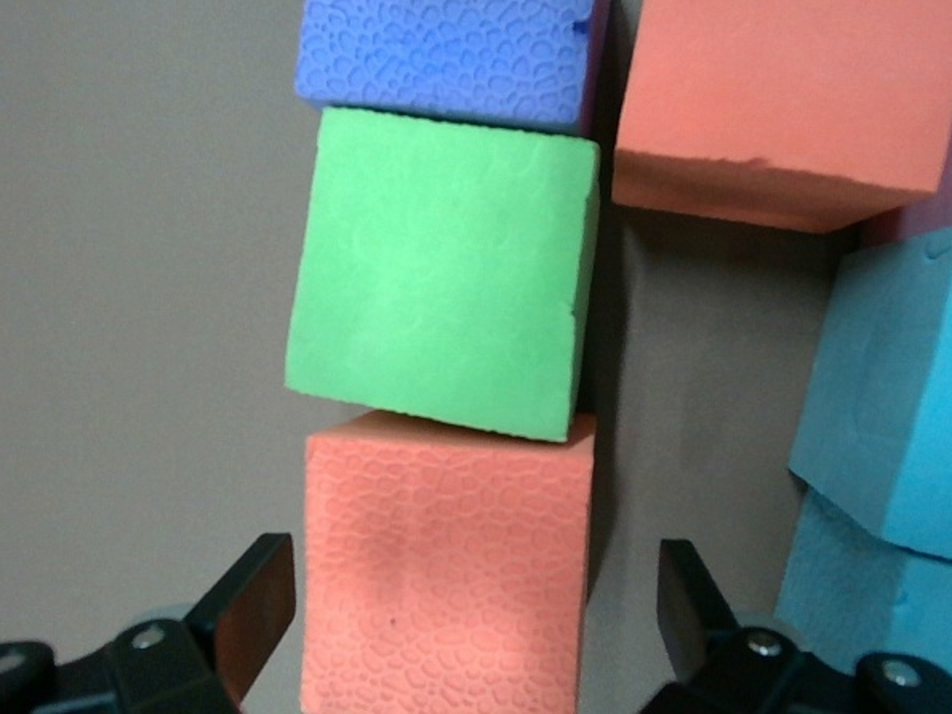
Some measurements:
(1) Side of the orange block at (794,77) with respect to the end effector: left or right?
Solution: Right
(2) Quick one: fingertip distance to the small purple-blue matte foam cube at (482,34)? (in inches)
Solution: 5 in
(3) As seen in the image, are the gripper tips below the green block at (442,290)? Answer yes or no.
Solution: Yes
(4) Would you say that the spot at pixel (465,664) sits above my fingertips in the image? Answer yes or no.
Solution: No
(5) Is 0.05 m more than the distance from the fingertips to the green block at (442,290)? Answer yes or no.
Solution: No
